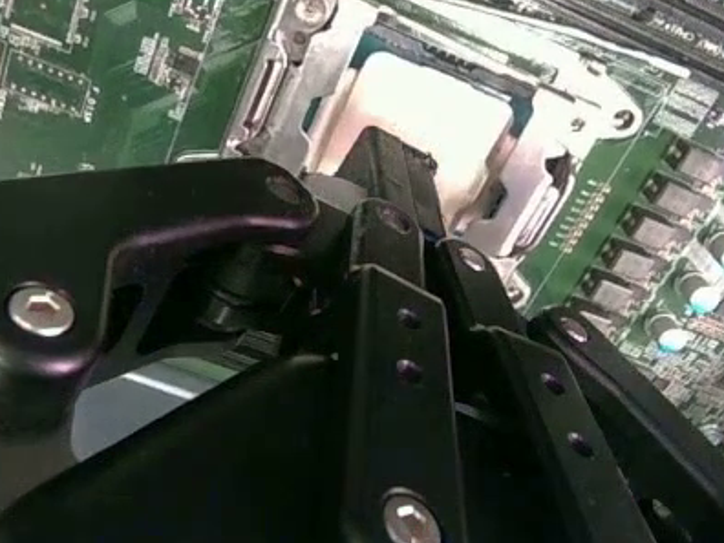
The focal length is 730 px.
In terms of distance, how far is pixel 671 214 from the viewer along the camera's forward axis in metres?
0.194

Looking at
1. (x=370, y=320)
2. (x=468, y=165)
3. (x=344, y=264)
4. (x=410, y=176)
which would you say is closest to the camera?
(x=370, y=320)

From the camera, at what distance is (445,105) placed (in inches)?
6.71

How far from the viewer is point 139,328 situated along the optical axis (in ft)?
0.328

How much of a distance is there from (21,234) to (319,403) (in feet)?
0.126

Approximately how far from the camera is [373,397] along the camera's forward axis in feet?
0.261

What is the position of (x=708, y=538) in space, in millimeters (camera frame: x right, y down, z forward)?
(46, 35, 101)

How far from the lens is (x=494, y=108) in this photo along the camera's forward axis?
17.2cm

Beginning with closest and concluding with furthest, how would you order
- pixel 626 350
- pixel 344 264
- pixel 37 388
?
pixel 37 388
pixel 344 264
pixel 626 350

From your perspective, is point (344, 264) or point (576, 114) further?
point (576, 114)

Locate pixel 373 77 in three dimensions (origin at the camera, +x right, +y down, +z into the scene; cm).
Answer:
(0.3, -4.5, 16.7)

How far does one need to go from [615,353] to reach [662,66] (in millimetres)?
85

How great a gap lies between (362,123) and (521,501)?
108mm

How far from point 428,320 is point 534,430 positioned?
0.020 metres

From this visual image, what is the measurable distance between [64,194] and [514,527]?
0.065 m

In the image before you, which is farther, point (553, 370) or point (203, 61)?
point (203, 61)

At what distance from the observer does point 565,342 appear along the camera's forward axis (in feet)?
0.402

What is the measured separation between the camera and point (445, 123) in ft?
0.566

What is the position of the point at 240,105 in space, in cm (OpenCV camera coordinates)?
(-3.0, -4.0, 17.3)

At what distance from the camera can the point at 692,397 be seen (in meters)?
0.230

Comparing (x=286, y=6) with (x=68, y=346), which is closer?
(x=68, y=346)

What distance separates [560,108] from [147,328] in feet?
0.382

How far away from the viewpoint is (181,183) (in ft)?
0.335
